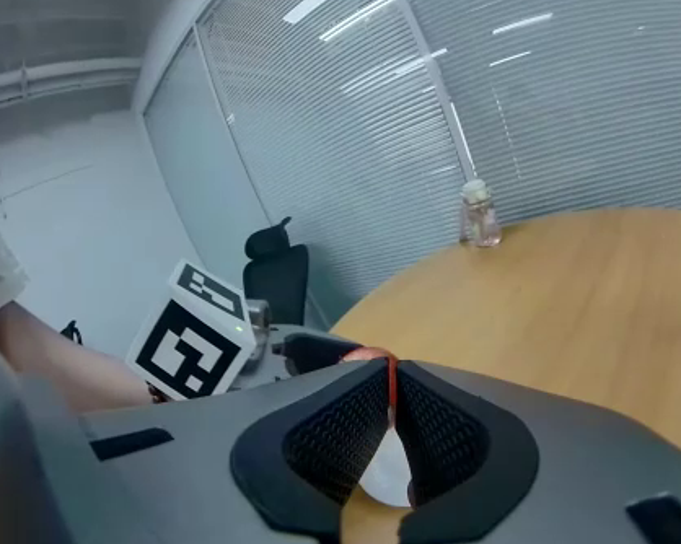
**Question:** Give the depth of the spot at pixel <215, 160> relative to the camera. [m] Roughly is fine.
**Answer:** Approximately 1.36 m

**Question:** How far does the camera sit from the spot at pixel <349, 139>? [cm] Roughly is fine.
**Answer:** Approximately 90 cm

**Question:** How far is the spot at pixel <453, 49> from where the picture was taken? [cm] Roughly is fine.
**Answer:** Approximately 55 cm

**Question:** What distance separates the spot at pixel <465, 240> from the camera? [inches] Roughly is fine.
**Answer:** Approximately 27 in

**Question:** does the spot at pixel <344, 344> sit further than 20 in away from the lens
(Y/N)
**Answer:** N

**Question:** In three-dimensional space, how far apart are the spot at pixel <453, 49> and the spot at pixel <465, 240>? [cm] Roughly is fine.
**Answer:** Approximately 64 cm

